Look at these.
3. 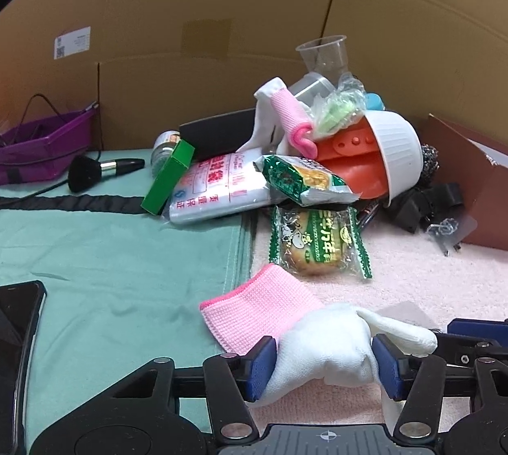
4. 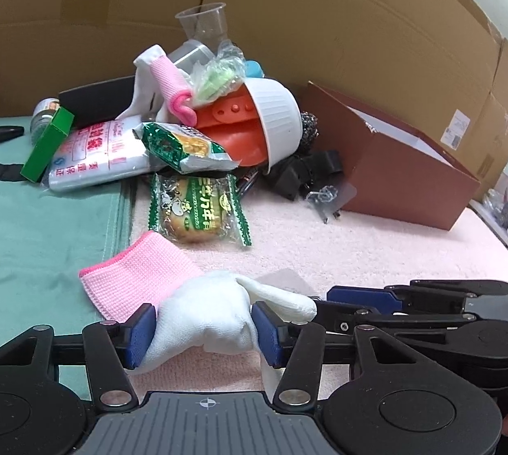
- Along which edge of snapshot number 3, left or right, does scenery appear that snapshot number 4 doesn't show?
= left
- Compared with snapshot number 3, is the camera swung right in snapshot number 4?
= yes
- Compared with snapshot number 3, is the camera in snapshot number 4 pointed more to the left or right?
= right
